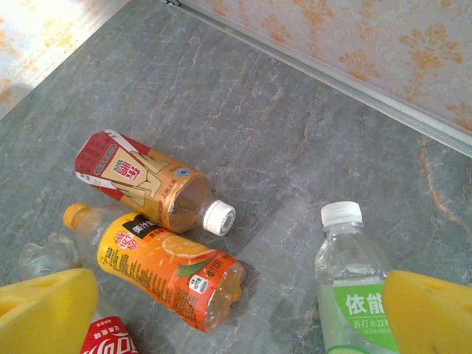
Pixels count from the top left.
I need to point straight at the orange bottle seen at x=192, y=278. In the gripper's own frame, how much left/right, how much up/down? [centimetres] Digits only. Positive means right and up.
(-3.6, -9.8)

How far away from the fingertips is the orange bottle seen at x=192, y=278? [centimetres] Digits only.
14.2

